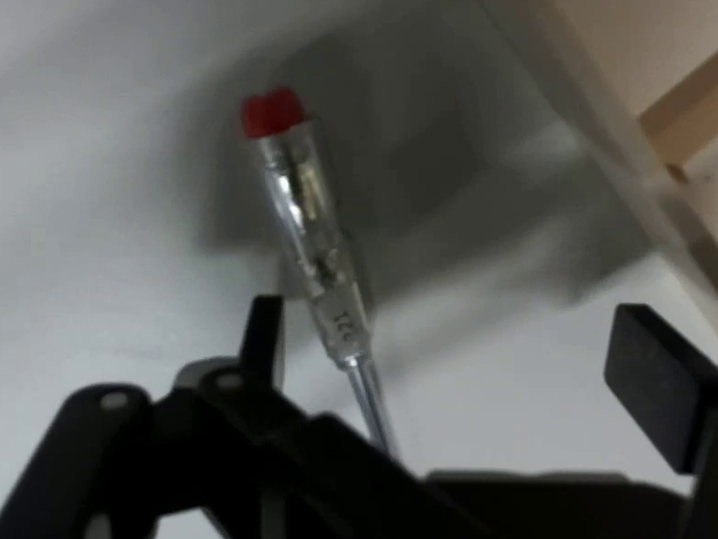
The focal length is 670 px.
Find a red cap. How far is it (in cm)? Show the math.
Location: (272, 112)
Edge pixels: (242, 123), (300, 101)
Size in the image = sqrt((300 - 242)^2 + (123 - 101)^2) = 62 px
Physical size: about 1.5 cm
Distance from the camera = focal length * physical size / size in the image = 670 * 1.5 / 62 = 16.2 cm
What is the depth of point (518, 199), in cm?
17.9
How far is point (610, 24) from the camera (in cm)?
16.2
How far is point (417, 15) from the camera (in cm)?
16.1
